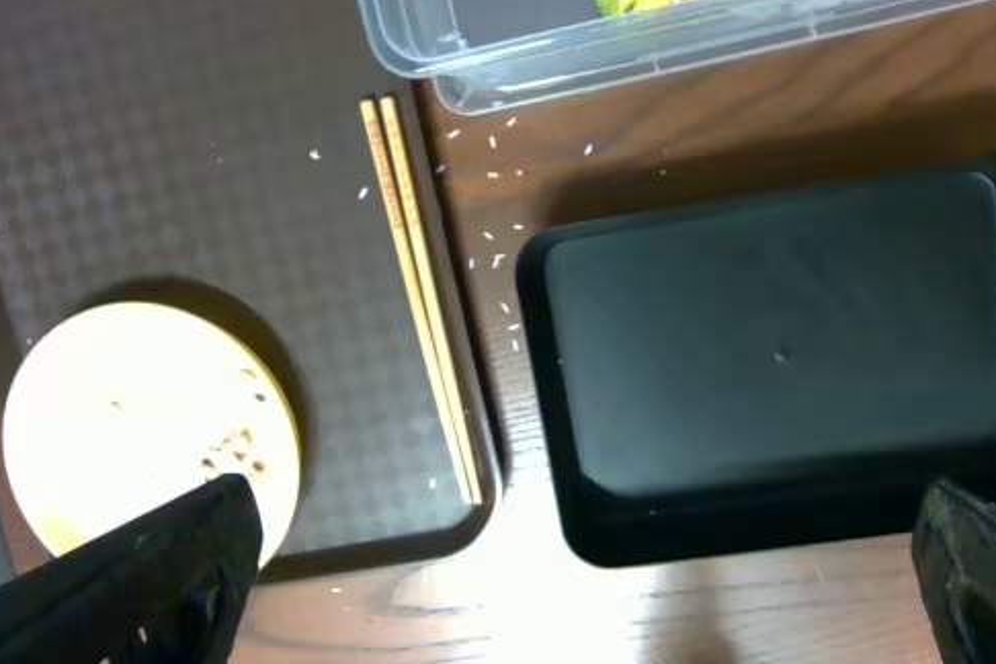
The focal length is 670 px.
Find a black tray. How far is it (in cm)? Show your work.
Pixel: (804, 355)
Edges: (783, 193), (838, 537)
Span in the image = sqrt((838 - 783)^2 + (537 - 193)^2) = 348 px
Real span ≈ 19.1 cm
Depth = focal length * real span / span in the image = 670 * 19.1 / 348 = 36.8 cm
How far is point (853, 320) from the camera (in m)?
0.36
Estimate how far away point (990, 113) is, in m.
0.35
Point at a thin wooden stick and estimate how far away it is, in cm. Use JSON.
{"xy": [367, 103], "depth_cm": 37.0}
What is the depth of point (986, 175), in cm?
34.7
